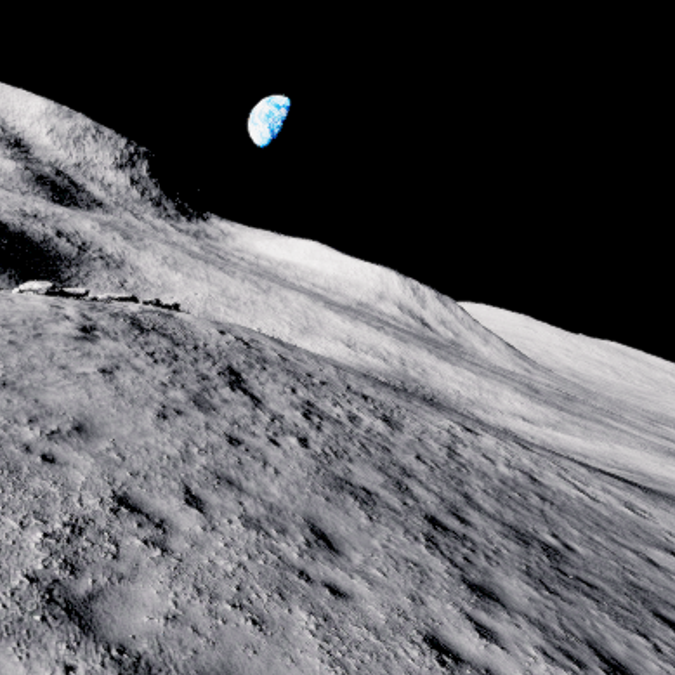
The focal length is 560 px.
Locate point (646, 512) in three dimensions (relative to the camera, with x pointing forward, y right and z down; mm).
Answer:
(18728, 10031, 5891)

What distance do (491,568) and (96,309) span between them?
1639 centimetres

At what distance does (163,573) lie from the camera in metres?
5.37

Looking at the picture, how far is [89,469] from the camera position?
7.04 metres

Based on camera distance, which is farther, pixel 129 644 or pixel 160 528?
pixel 160 528

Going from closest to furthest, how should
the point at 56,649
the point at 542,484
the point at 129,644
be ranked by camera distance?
the point at 56,649 < the point at 129,644 < the point at 542,484

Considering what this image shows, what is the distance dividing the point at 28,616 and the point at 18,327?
10.7 m

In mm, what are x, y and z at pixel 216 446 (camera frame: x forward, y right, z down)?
(9751, -2231, 2025)

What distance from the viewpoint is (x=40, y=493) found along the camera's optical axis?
19.6 feet

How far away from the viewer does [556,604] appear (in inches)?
332

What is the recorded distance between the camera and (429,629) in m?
6.30

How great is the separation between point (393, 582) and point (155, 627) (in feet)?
11.8

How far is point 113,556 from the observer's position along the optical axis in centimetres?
533

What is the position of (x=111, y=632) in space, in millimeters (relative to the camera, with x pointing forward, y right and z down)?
(4256, -1924, 2520)

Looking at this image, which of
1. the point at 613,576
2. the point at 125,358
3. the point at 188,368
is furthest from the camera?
the point at 188,368

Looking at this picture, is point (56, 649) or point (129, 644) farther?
point (129, 644)

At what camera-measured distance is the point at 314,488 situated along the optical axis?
953cm

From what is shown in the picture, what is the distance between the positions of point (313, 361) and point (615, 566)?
16347 mm

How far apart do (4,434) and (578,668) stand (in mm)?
8086

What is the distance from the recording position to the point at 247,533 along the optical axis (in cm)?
693

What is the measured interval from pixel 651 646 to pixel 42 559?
28.2 ft

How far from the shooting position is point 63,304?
19179 millimetres
